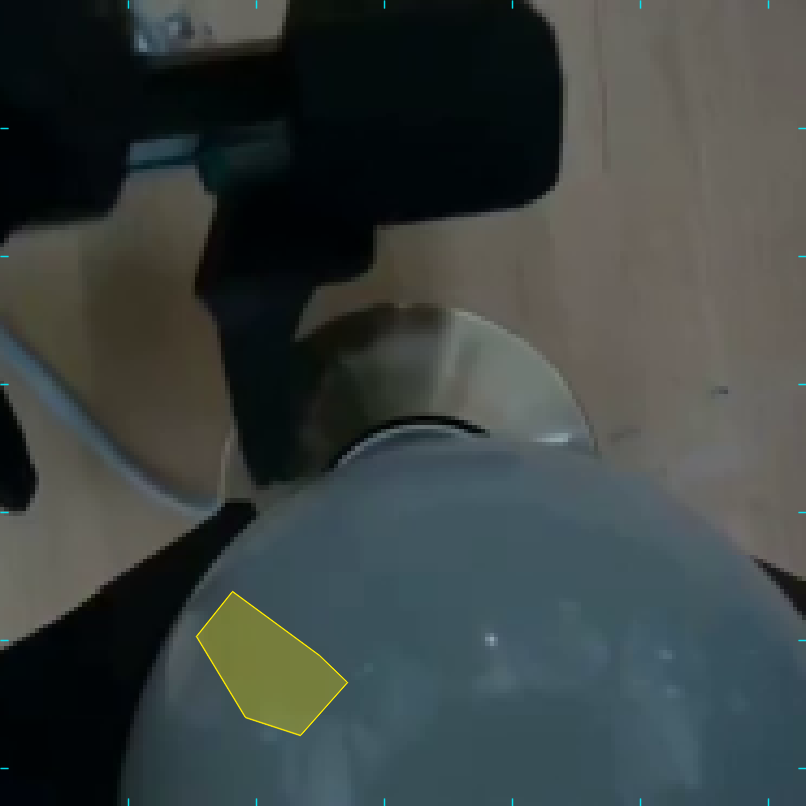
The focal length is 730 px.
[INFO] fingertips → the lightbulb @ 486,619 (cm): 5
